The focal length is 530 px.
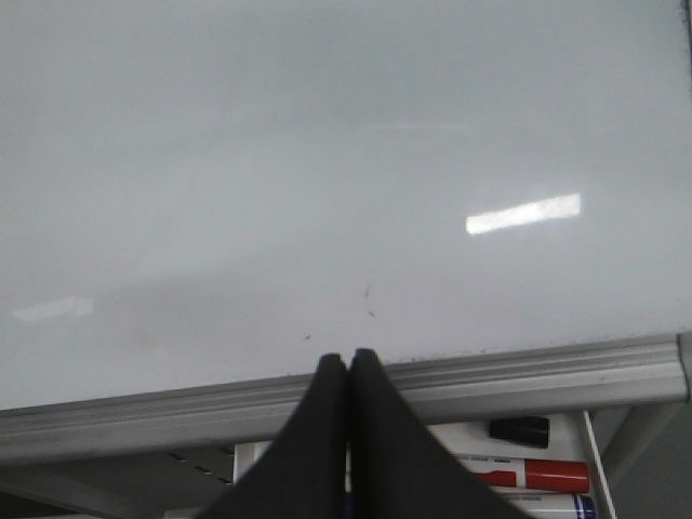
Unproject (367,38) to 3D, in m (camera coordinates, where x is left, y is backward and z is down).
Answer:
(-0.005, -0.161, -0.064)

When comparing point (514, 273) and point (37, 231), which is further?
point (37, 231)

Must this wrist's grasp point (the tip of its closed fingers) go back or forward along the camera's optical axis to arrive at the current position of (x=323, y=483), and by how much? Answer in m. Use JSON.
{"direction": "back", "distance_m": 0.050}

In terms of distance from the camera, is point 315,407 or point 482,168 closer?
point 315,407

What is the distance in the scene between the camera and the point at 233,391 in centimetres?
17.8

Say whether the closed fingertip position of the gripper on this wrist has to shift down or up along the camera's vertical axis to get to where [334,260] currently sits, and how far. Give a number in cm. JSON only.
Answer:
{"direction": "up", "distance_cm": 2.8}

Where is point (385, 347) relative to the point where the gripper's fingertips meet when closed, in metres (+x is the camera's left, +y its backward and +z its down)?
(-0.011, -0.051, 0.000)

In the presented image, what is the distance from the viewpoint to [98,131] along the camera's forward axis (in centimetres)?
17.7

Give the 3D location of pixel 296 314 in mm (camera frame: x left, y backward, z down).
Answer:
(18, -177, 22)

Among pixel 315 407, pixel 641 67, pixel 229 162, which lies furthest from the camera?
pixel 229 162

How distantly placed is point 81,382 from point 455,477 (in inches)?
6.57

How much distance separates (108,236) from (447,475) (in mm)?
151

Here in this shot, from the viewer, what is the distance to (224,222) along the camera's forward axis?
17.6 cm

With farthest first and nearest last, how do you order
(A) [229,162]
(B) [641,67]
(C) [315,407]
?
(A) [229,162] > (B) [641,67] > (C) [315,407]

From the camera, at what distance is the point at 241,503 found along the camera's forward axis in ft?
0.20

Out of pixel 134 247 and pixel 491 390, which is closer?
pixel 491 390

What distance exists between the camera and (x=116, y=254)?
0.601 ft

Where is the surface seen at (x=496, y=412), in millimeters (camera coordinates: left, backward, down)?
(-43, -156, 48)

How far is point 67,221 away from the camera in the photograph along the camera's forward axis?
0.18m

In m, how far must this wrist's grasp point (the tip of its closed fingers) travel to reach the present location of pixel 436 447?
0.04

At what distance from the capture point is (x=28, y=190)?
0.600 feet

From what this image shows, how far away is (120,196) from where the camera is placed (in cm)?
18.0

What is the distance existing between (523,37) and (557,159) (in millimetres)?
37

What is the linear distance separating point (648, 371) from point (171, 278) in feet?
0.49

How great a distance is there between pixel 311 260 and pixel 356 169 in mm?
33

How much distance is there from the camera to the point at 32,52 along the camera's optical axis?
17.5 cm

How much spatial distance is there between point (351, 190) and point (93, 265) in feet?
0.31
